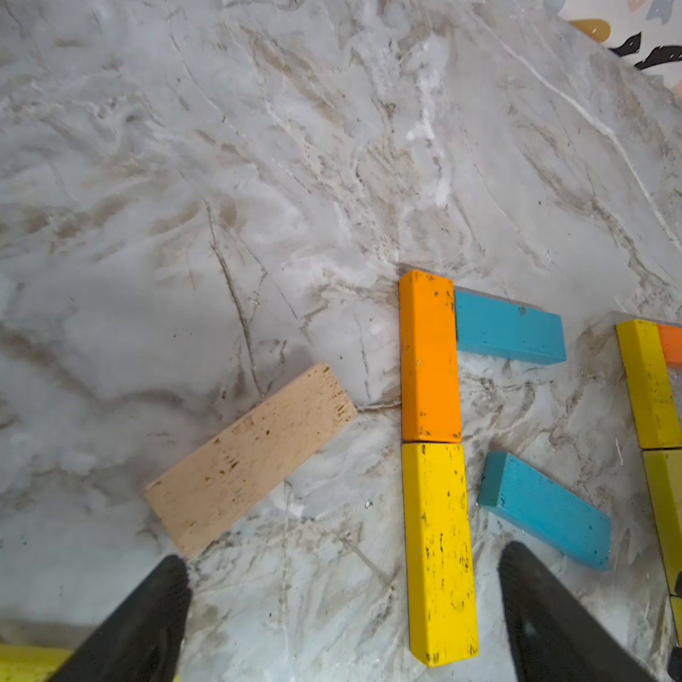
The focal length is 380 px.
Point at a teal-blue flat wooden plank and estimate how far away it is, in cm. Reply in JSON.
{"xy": [508, 327], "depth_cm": 23.2}
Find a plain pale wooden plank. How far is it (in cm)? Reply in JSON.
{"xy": [252, 461], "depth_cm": 15.6}
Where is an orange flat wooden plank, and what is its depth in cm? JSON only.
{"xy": [429, 354], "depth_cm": 20.4}
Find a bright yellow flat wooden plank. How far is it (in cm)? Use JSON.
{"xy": [439, 552], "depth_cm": 18.0}
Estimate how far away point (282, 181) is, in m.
0.21
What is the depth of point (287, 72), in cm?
22.5
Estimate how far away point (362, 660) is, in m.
0.17
